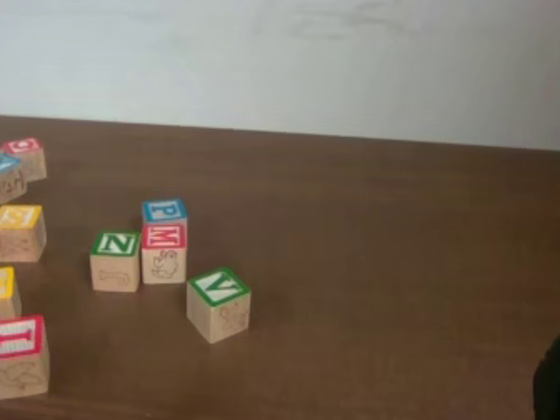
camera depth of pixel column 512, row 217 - 51.4 cm
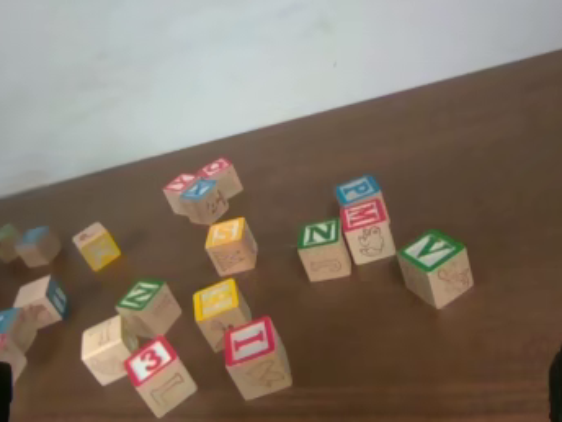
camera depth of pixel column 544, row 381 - 26.8 cm
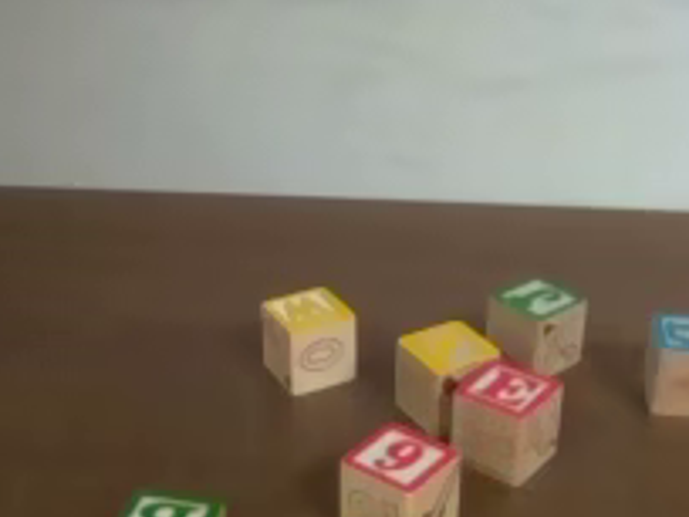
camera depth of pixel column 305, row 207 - 62.8 cm
